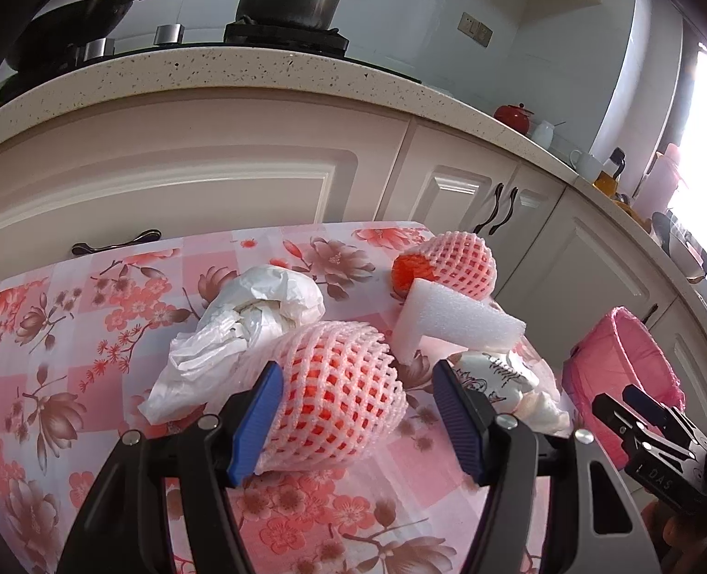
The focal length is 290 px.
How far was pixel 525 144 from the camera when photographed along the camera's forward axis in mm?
384

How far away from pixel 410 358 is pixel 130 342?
0.708ft

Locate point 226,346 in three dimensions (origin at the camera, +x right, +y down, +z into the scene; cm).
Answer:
(-6.8, 3.1, 13.9)

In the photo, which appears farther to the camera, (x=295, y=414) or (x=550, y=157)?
(x=550, y=157)

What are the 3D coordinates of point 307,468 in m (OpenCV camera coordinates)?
(-0.024, 0.093, 0.124)

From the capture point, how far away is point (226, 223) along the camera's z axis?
1.026ft

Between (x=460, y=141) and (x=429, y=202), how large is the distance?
11.6 centimetres

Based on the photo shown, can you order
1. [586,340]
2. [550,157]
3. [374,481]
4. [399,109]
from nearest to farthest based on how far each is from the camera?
1. [374,481]
2. [399,109]
3. [586,340]
4. [550,157]

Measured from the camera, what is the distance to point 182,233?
29.1cm

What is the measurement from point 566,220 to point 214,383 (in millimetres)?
862

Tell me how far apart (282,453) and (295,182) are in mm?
291

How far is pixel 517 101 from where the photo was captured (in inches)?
32.09

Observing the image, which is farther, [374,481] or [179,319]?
[179,319]

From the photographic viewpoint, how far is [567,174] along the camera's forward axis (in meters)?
0.511

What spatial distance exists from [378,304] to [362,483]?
0.165 meters

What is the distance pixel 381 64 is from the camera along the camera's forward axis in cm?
70.6

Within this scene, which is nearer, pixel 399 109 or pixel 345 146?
pixel 399 109

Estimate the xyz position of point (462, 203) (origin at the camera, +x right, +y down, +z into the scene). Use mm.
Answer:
(199, -154, 481)

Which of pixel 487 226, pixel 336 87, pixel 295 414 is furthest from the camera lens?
pixel 487 226

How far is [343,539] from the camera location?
11.8 cm

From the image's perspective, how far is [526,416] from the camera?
6.77 inches

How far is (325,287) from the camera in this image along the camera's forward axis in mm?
271

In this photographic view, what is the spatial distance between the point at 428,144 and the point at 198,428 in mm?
403
